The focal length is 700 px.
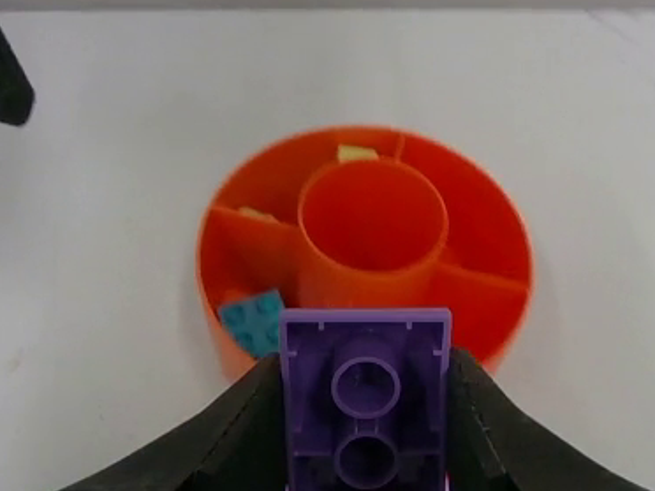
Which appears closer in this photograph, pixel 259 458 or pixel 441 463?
pixel 259 458

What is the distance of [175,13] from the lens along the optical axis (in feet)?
1.77

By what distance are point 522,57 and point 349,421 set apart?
0.46 metres

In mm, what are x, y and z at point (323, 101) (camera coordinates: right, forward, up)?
(-2, 492, 100)

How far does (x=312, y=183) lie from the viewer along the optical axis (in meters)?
0.30

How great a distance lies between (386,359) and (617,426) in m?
0.28

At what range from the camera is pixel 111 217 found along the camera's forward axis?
429 millimetres

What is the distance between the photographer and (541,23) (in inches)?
21.80

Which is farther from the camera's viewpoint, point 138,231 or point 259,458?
point 138,231

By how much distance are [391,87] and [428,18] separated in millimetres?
87

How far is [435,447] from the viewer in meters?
0.13

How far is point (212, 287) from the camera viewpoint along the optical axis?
0.32 m

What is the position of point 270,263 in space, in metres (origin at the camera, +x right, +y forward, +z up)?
(-0.027, 0.339, -0.009)

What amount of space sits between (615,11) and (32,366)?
512 millimetres

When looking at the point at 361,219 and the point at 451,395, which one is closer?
the point at 451,395

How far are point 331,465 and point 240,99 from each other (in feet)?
1.27

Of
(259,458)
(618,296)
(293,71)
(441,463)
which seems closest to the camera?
(259,458)

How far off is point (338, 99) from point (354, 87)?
0.02 metres

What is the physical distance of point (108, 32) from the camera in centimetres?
52.4

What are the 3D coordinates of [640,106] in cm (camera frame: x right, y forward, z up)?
(23.3, 50.4, 10.4)

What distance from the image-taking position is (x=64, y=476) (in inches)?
13.34

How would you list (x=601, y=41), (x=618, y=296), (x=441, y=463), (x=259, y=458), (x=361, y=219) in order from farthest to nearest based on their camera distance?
(x=601, y=41) → (x=618, y=296) → (x=361, y=219) → (x=441, y=463) → (x=259, y=458)

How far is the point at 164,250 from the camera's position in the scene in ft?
1.36
